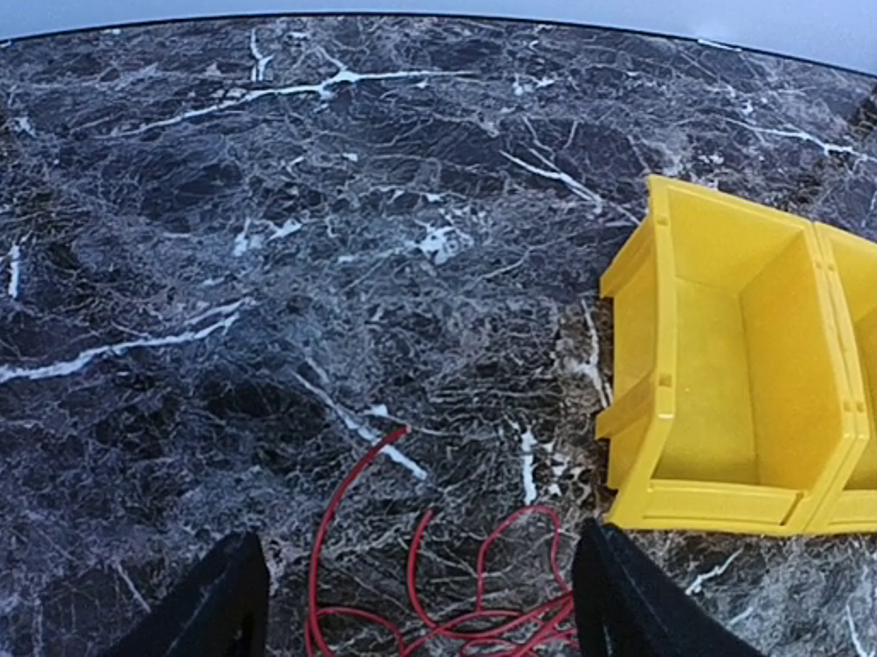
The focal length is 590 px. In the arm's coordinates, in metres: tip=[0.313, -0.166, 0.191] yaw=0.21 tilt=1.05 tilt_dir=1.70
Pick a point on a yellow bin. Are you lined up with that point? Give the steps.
Yellow bin: pixel (736, 418)
Going straight down, the gripper lands at: (363, 596)
Error right in the image ≈ 0.218 m
Error up in the image ≈ 0.086 m
Image right, in the arm's axes = (cos(yaw), sin(yaw)) = (cos(0.21), sin(0.21)) = (0.978, 0.208)
Image up, in the arm's axes = (-sin(yaw), cos(yaw)) = (-0.208, 0.978)
Move = error right × image right + error up × image up = 0.218 × (0.978, 0.208) + 0.086 × (-0.208, 0.978) = (0.195, 0.129) m
New position = tip + move = (0.313, -0.166) + (0.195, 0.129) = (0.508, -0.037) m
Length of the move = √(0.195² + 0.129²) = 0.234 m
Lined up (within 0.02 m)? 0.234 ≥ 0.02, so no
